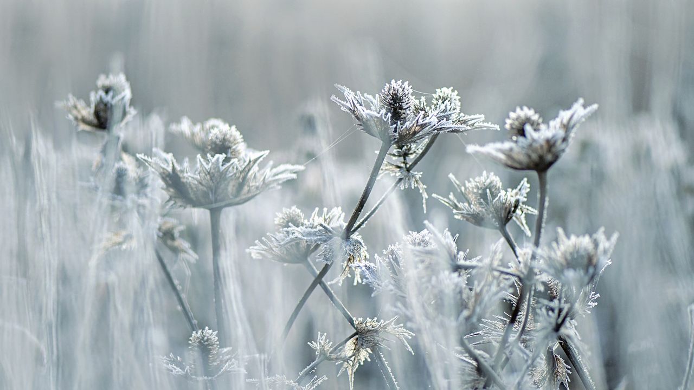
<question>Is the curved plant stem at (344, 234) nearer the camera than the plant stem at (523, 287), or is it the reverse? Answer in JSON.</question>
<answer>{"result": "plant stem"}</answer>
<question>Is the budding flower head at (394, 115) nearer the camera than the flower head with white tips at (535, 138), or is it the reverse? Answer in JSON.</question>
<answer>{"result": "flower head with white tips"}</answer>
<question>Is the spot at (437, 332) nearer the camera than the spot at (144, 263), or is it the reverse? Answer in JSON.</question>
<answer>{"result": "spot at (437, 332)"}</answer>
<question>Is the spot at (188, 176) nearer the camera than the spot at (538, 138), or is it the reverse? Answer in JSON.</question>
<answer>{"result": "spot at (538, 138)"}</answer>
<question>Kindly provide the distance between the budding flower head at (394, 115) and the flower head with white tips at (535, 138). Give it in mm. No need to be exact. Answer in JSON.</question>
<answer>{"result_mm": 61}</answer>
